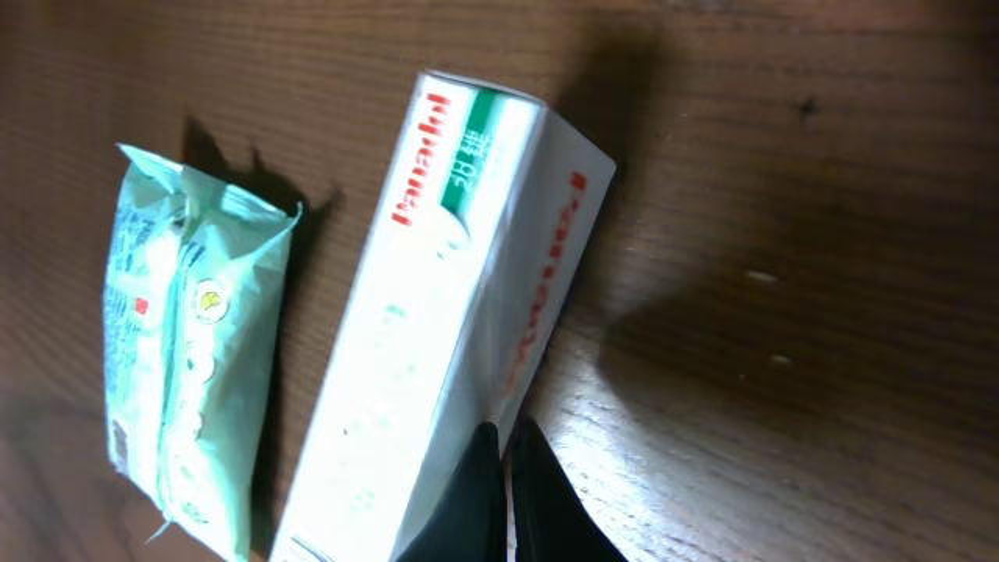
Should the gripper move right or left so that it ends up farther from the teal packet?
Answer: right
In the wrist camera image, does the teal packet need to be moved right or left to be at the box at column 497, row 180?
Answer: right
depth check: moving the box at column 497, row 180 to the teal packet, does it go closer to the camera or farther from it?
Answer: farther
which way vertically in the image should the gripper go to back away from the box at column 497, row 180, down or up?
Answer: down
